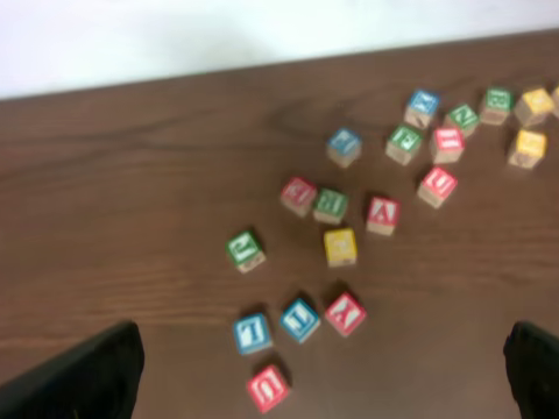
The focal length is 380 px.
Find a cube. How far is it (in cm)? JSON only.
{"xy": [345, 313], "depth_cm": 37.4}
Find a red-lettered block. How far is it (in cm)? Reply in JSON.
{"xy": [267, 385], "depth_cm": 35.3}
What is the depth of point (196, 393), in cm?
38.1
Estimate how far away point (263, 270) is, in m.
0.426
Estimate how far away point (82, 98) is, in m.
0.536
